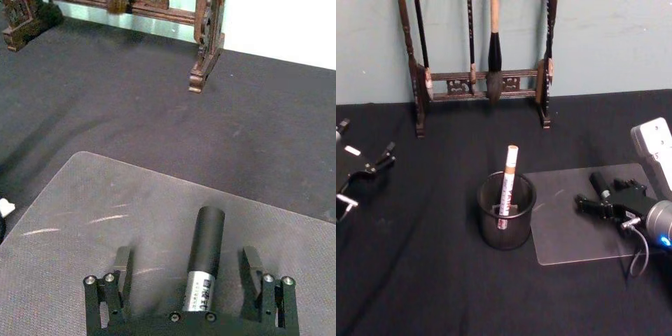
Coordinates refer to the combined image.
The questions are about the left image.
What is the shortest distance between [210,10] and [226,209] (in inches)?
7.38

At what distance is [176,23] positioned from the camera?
0.366 m

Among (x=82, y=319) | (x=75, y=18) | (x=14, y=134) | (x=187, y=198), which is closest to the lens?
(x=82, y=319)

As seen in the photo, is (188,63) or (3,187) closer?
(3,187)

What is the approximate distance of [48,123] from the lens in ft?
0.911

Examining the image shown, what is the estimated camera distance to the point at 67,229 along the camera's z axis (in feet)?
0.669

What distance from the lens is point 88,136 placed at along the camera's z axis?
264mm

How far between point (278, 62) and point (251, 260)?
26.6 cm

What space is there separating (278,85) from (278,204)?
0.154 m

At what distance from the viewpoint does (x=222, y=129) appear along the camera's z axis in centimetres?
26.4

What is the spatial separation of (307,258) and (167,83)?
0.731 feet

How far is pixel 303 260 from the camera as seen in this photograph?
18.4cm

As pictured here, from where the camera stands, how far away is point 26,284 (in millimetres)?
180

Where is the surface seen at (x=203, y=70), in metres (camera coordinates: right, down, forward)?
(0.038, -0.105, 0.294)

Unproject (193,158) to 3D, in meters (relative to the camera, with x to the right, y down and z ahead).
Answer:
(0.022, -0.008, 0.243)

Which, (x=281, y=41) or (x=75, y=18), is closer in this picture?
(x=281, y=41)

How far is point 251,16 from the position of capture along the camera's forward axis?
1.023ft

